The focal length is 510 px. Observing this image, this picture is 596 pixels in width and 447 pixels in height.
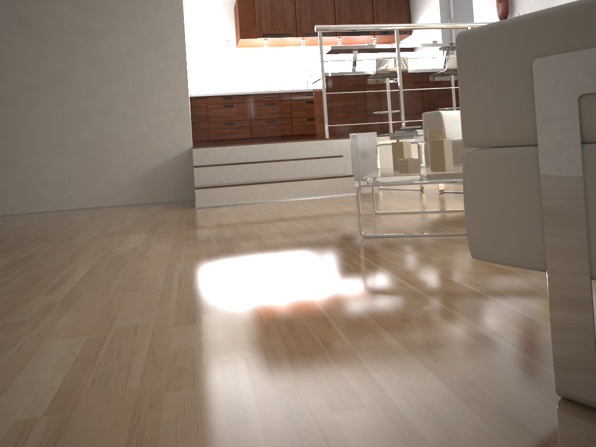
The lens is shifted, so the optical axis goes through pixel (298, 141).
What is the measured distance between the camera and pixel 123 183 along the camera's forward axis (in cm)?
430

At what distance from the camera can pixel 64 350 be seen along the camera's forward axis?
1.08 m

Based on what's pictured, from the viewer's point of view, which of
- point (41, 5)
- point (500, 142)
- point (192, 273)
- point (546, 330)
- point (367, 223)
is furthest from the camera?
point (41, 5)

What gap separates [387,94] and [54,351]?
498cm

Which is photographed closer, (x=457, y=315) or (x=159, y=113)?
(x=457, y=315)

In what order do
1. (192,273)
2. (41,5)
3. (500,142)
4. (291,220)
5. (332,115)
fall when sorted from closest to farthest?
(500,142) → (192,273) → (291,220) → (41,5) → (332,115)

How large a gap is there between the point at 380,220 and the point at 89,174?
9.00 feet

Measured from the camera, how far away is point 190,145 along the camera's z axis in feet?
14.5

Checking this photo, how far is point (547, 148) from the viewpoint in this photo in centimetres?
74

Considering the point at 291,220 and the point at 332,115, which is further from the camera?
the point at 332,115

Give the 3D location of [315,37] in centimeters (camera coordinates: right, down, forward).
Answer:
(26, -159, 776)

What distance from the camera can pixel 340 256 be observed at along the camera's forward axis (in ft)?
5.88

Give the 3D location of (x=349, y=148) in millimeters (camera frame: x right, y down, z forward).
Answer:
(476, 62, 4706)

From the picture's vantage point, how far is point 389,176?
210cm

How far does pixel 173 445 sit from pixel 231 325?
468 millimetres

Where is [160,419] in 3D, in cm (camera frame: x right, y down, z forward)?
(-21, 42, 77)

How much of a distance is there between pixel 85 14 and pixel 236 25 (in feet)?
12.8

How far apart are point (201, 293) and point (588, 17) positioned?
117 cm

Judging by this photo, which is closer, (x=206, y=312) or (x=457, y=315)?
(x=457, y=315)

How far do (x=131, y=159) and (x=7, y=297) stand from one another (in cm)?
284

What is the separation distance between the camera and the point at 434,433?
685mm

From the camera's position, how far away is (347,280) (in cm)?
148

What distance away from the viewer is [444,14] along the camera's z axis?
714 cm
